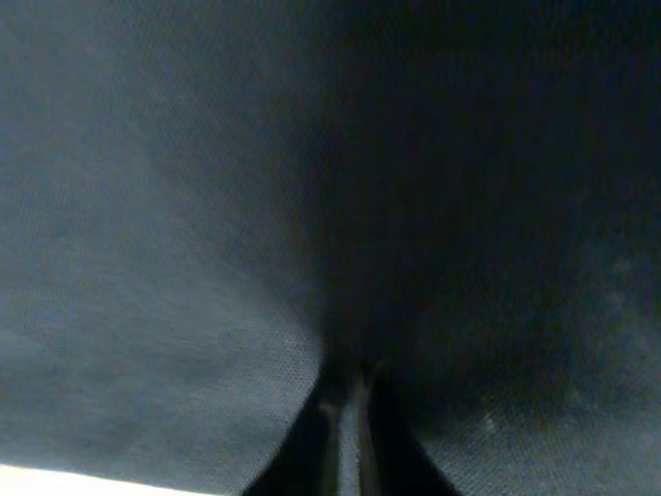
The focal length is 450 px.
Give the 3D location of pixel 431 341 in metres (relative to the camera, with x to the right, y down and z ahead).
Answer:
(0.020, 0.018, 0.086)

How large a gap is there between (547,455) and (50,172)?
117mm

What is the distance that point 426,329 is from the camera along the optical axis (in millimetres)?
86

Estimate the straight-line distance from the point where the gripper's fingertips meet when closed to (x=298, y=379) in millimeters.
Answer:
12

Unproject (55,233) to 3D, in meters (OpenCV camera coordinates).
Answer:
(-0.058, -0.003, 0.096)

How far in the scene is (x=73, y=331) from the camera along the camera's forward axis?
0.350 ft

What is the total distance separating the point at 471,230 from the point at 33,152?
0.084m

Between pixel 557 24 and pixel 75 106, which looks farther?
pixel 75 106

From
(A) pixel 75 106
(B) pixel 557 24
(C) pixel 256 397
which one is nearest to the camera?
(B) pixel 557 24

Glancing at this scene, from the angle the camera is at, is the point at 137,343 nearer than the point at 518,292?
No

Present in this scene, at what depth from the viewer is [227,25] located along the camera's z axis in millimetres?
70

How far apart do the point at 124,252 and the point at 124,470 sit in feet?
0.229

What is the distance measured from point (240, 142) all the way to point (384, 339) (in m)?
0.046

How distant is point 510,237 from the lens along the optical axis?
2.94 inches

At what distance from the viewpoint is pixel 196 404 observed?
0.108 m

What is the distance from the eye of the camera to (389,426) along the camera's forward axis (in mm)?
72

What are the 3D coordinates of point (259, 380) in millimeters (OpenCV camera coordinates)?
(-16, 30, 101)

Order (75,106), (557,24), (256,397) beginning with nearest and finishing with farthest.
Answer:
(557,24) < (75,106) < (256,397)

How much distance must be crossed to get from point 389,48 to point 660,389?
79 millimetres

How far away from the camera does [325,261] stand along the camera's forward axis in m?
0.084

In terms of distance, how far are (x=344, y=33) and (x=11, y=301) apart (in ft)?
0.321

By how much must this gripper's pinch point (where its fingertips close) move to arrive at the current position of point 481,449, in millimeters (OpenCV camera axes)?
(30, 9, 0)

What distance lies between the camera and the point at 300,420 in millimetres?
74

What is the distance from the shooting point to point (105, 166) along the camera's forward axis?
0.086m

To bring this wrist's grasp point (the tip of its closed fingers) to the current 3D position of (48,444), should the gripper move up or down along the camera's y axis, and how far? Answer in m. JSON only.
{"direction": "down", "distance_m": 0.021}

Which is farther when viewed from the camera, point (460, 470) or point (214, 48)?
point (460, 470)

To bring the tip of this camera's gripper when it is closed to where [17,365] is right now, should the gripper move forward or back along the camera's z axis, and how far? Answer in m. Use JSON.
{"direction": "forward", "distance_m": 0.022}
